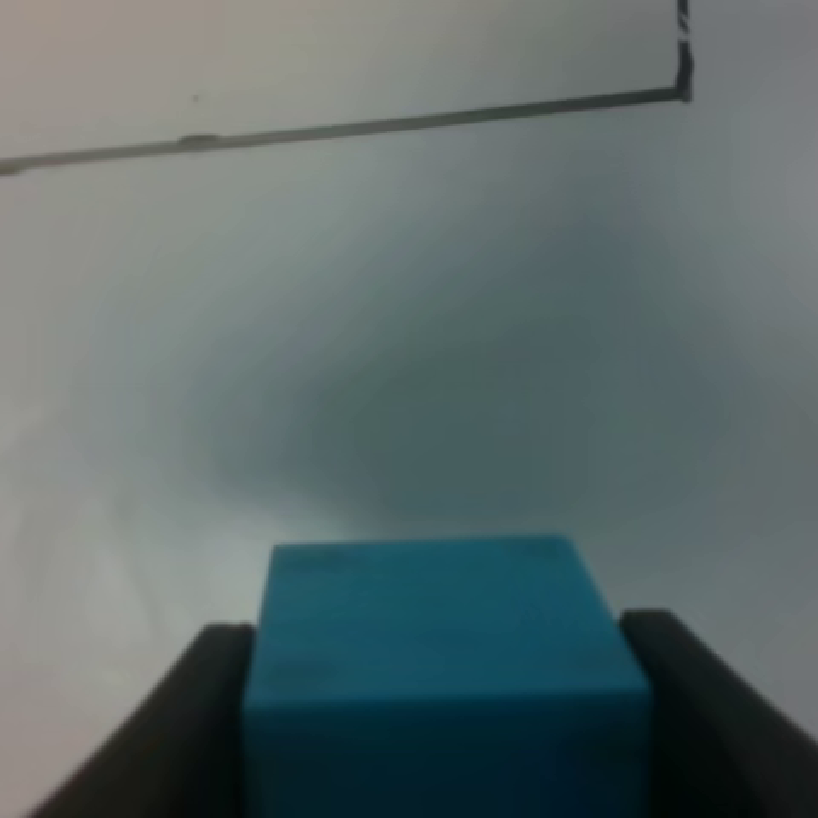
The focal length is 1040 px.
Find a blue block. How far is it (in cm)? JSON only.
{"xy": [459, 677], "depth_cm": 10.5}
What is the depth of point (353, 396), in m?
0.21
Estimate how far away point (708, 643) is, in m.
0.21
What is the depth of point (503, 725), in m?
0.10
